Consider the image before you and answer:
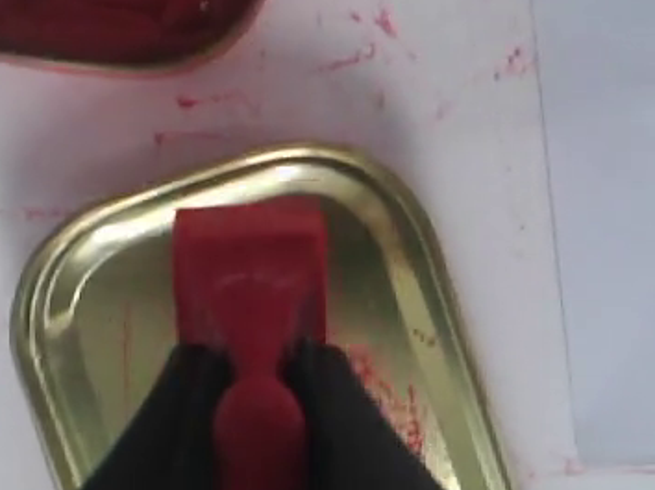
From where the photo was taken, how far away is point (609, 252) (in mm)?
188

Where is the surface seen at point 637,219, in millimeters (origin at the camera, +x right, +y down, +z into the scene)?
(61, -5, 187)

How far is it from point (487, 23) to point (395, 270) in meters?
0.052

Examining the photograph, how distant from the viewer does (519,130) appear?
7.16 inches

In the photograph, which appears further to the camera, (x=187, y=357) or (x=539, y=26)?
(x=539, y=26)

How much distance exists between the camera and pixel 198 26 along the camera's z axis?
0.162m

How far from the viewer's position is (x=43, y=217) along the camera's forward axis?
18.3cm

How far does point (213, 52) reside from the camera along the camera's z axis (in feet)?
0.530

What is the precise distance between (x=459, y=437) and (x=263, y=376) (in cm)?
9.5

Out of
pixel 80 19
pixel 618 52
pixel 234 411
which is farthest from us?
pixel 618 52

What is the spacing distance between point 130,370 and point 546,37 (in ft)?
0.350

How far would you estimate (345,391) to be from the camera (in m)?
0.103

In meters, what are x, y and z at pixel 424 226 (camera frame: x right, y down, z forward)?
(0.019, -0.004, 0.183)

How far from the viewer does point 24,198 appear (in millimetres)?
183

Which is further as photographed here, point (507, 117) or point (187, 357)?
point (507, 117)

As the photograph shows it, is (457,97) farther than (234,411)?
Yes

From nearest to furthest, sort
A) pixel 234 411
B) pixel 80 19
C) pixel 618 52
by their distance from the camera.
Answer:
pixel 234 411 < pixel 80 19 < pixel 618 52

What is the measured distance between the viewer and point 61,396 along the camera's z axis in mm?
188

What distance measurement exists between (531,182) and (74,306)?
9.5 cm

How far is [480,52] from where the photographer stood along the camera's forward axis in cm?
17.9

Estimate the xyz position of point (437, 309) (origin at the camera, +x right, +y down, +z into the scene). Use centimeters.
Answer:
(2.2, 1.3, 18.6)

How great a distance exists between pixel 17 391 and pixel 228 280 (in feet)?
0.317

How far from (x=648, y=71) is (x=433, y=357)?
0.070 metres
